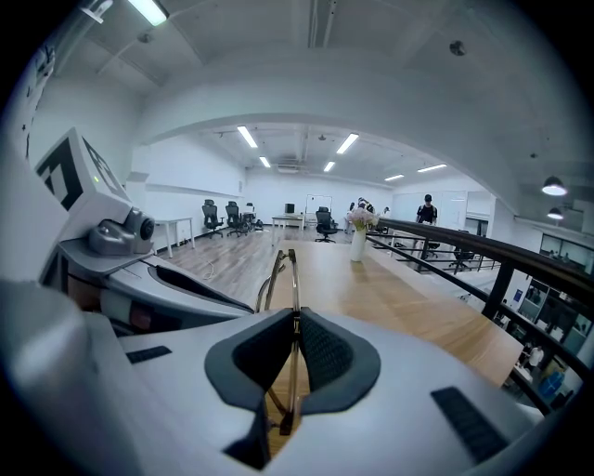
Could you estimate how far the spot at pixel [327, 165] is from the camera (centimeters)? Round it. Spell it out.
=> four hundred ninety-five centimetres
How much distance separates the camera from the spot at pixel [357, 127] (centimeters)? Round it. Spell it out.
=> one hundred forty centimetres
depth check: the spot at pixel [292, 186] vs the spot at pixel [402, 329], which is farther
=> the spot at pixel [292, 186]
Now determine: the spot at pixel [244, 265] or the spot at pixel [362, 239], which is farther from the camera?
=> the spot at pixel [244, 265]
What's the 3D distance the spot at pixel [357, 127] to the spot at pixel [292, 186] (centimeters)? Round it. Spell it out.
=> four hundred eighteen centimetres
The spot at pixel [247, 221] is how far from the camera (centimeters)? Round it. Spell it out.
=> four hundred eighty-six centimetres
